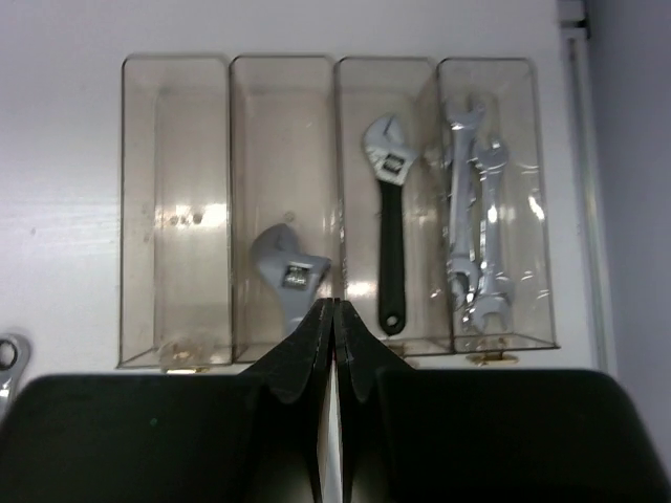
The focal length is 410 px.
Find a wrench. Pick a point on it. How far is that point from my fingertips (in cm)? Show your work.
Where the fingertips would meet: pixel (331, 307), depth ≈ 14.9 cm
Wrench: pixel (495, 288), depth ≈ 35.9 cm
Forward = object depth - fingertip depth = 35.9 - 14.9 = 21.0 cm
Right of the fingertips ≈ 14.3 cm
Down from the fingertips ≈ 1.3 cm
Distance = √(forward² + right² + down²) = √(21.0² + 14.3² + 1.3²) = 25.4 cm
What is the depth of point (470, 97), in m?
0.378
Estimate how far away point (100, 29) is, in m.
0.366
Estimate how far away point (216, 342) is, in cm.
34.8
